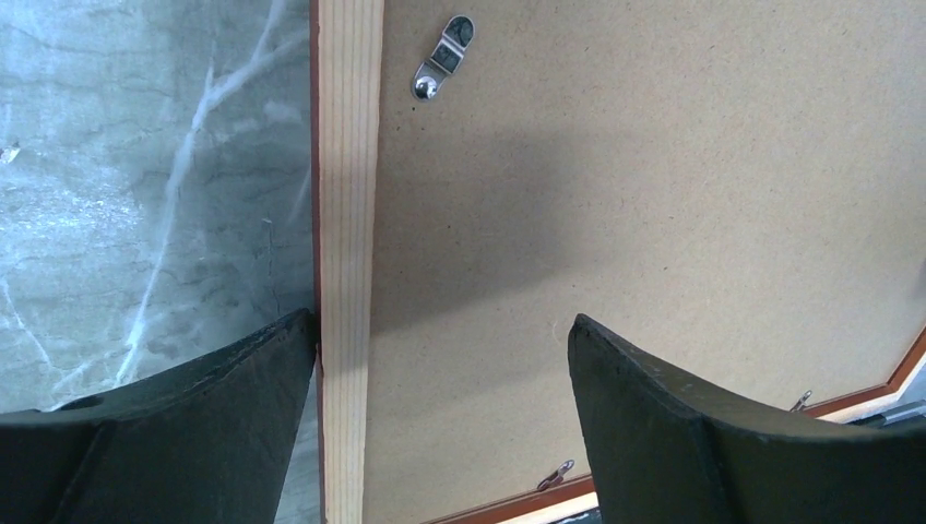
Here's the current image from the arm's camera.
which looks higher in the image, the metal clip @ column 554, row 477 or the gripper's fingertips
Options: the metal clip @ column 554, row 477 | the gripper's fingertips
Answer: the gripper's fingertips
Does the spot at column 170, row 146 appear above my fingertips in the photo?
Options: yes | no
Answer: yes
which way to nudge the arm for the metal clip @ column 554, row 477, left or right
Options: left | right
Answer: right
